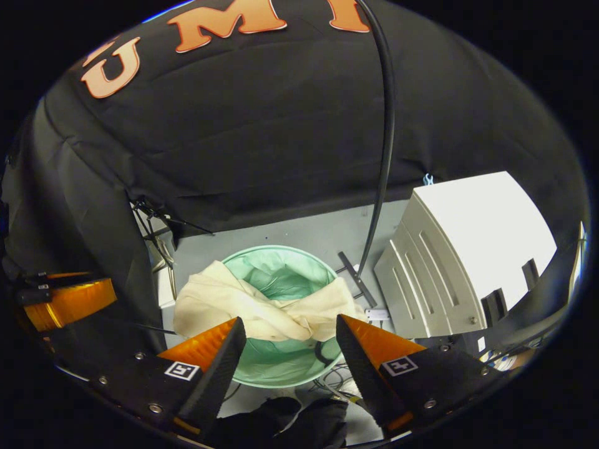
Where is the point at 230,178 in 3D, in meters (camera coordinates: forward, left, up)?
(0.846, 0.311, 0.243)

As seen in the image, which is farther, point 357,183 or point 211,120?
point 357,183

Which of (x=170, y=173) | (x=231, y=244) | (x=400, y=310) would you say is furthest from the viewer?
(x=231, y=244)

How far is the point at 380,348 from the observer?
0.276 ft

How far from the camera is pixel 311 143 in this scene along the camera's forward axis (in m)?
0.76

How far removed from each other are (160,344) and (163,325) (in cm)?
15.7

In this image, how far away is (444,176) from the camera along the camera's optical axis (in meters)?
1.00

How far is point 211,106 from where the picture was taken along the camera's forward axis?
0.53 meters

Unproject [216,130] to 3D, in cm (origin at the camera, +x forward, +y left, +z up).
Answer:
(62.7, 30.7, 40.8)

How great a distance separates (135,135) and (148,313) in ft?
3.50

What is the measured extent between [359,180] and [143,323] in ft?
4.84

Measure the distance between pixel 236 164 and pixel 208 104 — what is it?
0.33 m

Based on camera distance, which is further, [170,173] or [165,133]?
[170,173]

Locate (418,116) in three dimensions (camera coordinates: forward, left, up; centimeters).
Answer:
(65.9, -56.1, 56.3)

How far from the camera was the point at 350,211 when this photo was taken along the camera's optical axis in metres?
1.14

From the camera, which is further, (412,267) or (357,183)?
(357,183)

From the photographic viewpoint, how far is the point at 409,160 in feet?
2.92

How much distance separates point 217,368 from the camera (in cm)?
6.8

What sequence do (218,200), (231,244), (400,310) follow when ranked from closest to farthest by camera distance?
(400,310)
(218,200)
(231,244)

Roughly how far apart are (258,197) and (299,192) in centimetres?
20.7

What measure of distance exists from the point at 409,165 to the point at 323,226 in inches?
24.81

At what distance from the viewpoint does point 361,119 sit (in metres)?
0.68

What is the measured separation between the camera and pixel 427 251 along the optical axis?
45.1cm
